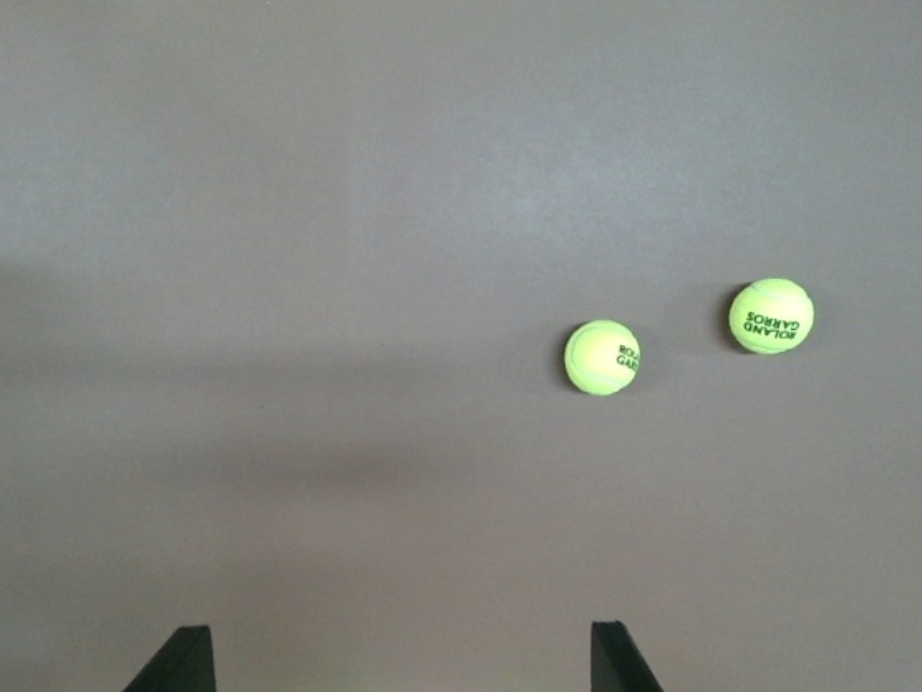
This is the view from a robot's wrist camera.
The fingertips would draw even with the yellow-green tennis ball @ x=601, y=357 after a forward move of 41.1 cm.
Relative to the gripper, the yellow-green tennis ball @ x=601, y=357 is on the right.
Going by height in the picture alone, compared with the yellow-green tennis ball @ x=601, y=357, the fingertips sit lower.
